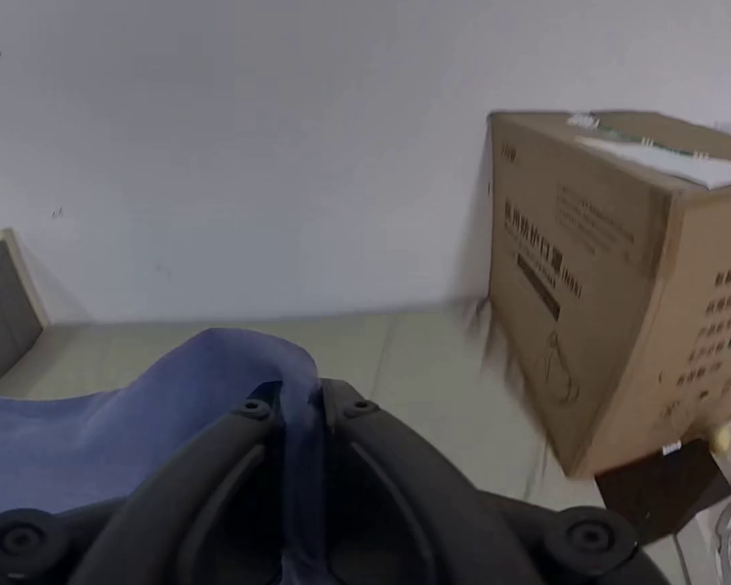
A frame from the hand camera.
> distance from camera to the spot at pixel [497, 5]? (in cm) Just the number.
69.8
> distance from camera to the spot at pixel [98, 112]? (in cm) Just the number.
76.1
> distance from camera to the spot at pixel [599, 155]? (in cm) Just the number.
45.1
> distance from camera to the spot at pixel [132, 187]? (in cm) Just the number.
88.0
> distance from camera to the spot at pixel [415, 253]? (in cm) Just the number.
102.0
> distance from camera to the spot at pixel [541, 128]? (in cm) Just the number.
63.5
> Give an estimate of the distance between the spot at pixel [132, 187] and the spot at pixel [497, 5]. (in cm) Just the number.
105.6
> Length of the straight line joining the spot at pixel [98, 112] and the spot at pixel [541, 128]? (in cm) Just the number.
106.2
